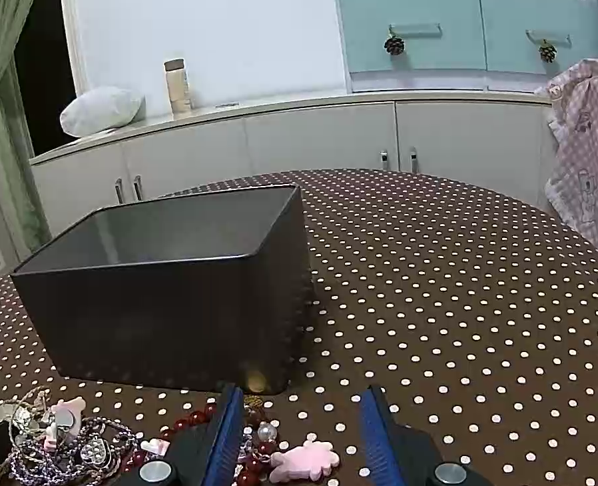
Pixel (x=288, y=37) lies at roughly 130.6cm from the camera.
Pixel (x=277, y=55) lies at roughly 134.1cm from the camera.
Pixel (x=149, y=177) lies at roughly 111.5cm from the camera.
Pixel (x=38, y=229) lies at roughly 214.6cm from the camera.
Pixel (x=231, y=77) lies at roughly 139.9cm from the camera.
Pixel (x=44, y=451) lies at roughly 13.5cm from the camera.
